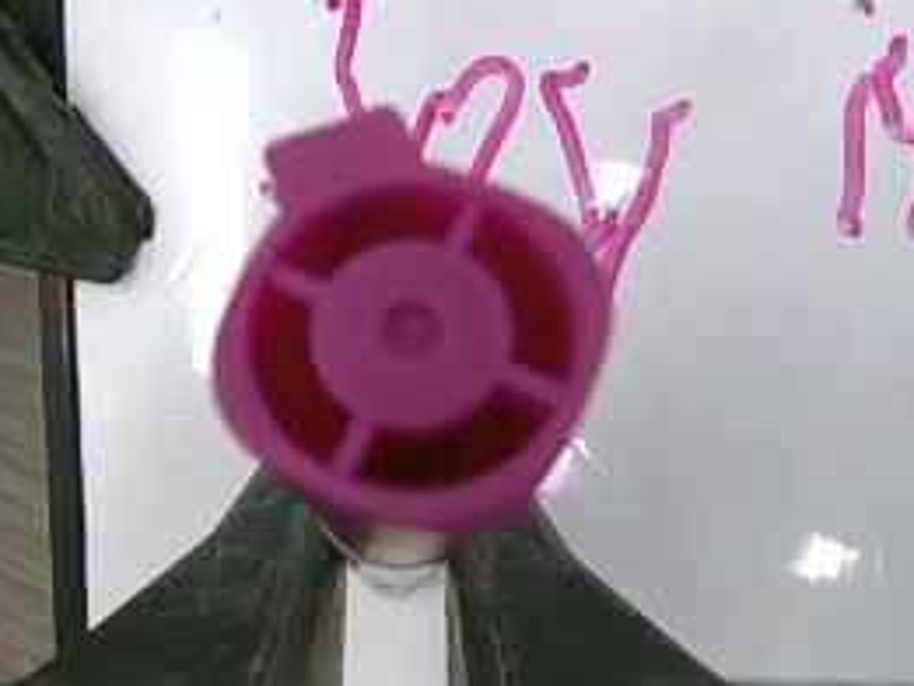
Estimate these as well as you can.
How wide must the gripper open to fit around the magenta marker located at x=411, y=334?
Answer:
It measures about 0.017 metres.
